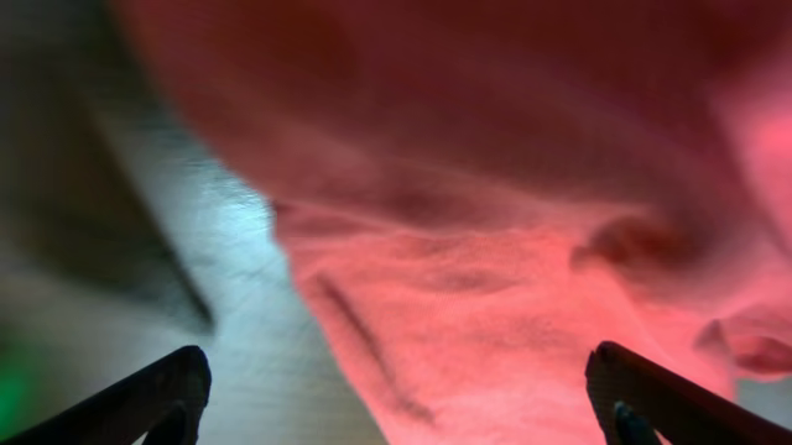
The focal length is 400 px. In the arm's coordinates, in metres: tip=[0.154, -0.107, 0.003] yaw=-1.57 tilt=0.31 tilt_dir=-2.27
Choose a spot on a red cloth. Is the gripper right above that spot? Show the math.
Red cloth: pixel (515, 155)
Where the gripper would land: (381, 313)
Gap right in the image ≈ 0.030 m
Gap up in the image ≈ 0.045 m
Image right, in the arm's axes = (cos(yaw), sin(yaw)) = (cos(-1.57), sin(-1.57)) = (0.001, -1.000)
Image up, in the arm's axes = (-sin(yaw), cos(yaw)) = (1.000, 0.001)
Move = gap right · image right + gap up · image up = 0.030 · (0.001, -1.000) + 0.045 · (1.000, 0.001) = (0.045, -0.030) m
Target = tip + move = (0.154, -0.107) + (0.045, -0.030) = (0.199, -0.137) m
Distance to move = √(0.045² + (-0.030)²) = 0.054 m
Lined up (within 0.02 m)? 0.054 ≥ 0.02, so no
